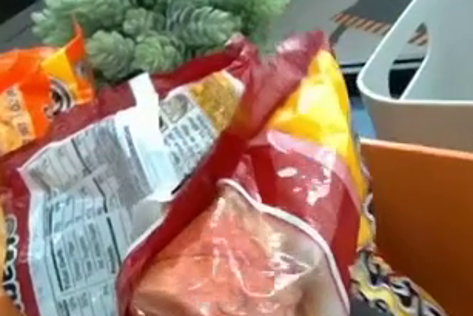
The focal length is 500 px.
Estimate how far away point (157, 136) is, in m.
0.172
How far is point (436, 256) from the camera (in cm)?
17.6
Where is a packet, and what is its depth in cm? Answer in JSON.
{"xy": [234, 273], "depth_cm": 8.2}
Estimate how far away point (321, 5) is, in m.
2.953
